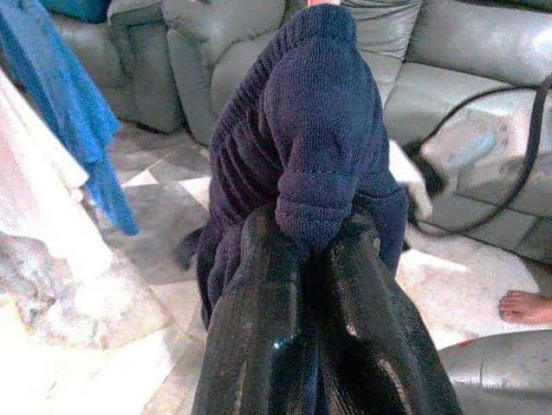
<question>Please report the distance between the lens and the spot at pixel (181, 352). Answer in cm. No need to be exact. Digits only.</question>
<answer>92</answer>
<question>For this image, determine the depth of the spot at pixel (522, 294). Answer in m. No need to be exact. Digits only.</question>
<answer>1.09</answer>
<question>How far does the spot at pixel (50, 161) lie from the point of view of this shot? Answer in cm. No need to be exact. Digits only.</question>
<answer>72</answer>
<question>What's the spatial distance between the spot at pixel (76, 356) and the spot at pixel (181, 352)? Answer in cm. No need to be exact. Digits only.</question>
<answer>26</answer>
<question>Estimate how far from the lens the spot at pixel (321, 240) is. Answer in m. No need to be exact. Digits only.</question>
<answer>0.07</answer>
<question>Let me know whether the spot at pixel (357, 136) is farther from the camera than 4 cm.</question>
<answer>yes</answer>
